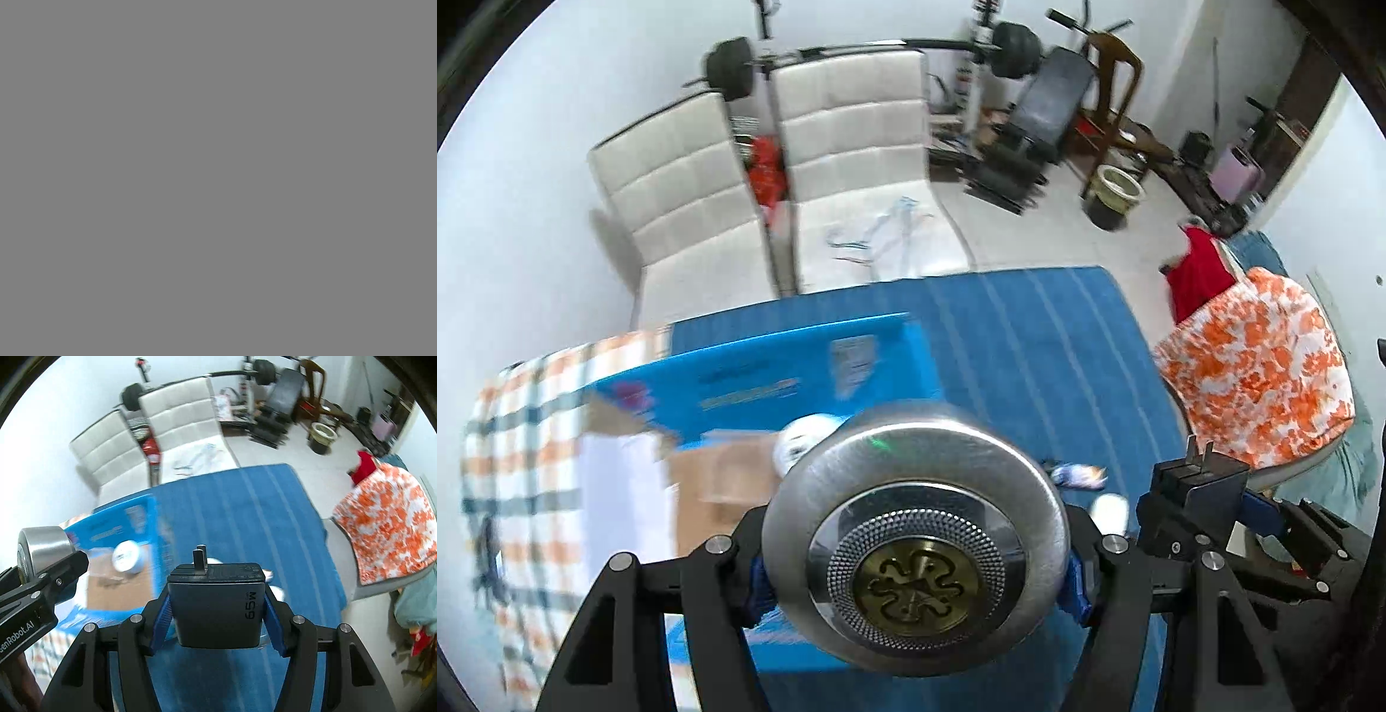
Query: what is distance of the white round tin at column 126, row 557 to the camera
[cm]
Result: 31.8 cm
Query: Compute the norm of the vector from the white round tin at column 126, row 557 to the blue striped cloth at column 245, row 509. [cm]
Result: 27.9 cm
Query: Estimate depth: the blue striped cloth at column 245, row 509. [cm]
Result: 37.0 cm
